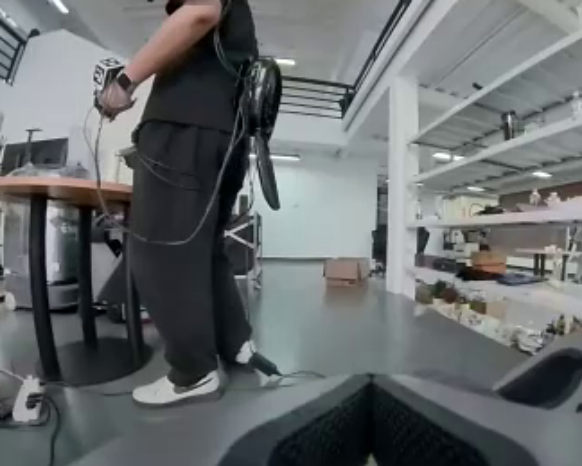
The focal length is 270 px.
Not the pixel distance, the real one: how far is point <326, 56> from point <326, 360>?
~7.44 metres
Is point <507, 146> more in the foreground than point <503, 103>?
yes
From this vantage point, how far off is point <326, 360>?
~1.22 metres
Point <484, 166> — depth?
~1.60 metres
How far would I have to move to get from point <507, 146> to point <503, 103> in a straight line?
~0.54 metres
